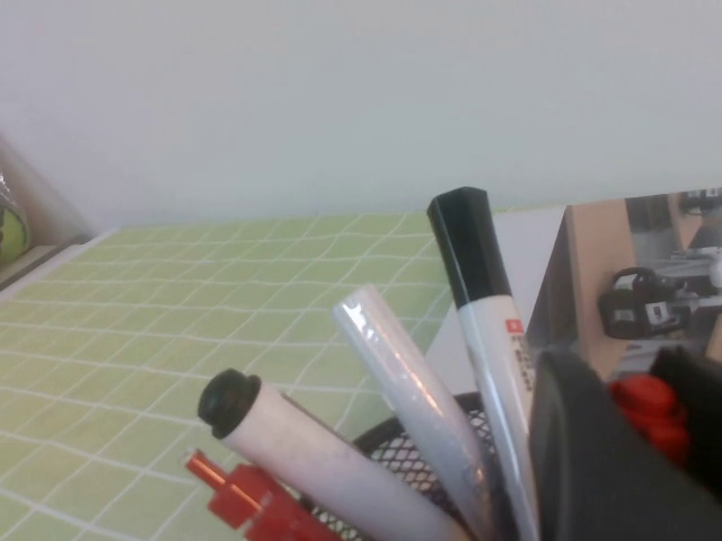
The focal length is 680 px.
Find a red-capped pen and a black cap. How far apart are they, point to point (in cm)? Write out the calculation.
Red-capped pen: at (641, 409), depth ~ 9.1 cm
Black cap: at (480, 294), depth ~ 16.3 cm
Offset in the image plane ~ 1.6 cm
Depth offset = 16.3 - 9.1 = 7.2 cm
Distance = sqrt(offset in the image plane**2 + depth offset**2) = sqrt(1.6**2 + 7.2**2) = 7.4 cm
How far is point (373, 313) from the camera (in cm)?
15.1
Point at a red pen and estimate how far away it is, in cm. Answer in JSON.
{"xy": [248, 496], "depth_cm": 13.3}
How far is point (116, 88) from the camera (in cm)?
68.8
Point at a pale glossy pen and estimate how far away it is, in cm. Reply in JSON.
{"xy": [395, 372], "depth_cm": 14.6}
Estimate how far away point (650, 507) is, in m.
0.067
